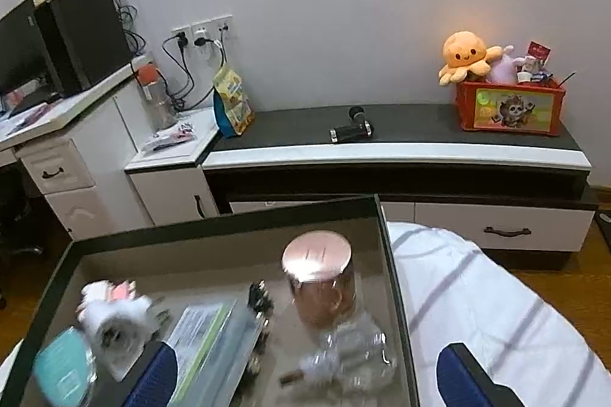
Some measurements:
Not the length, the width: how wide is the rose-gold round jar? No need to be exact. ~4 cm
Need the rose-gold round jar's length. No need to be exact. ~6 cm
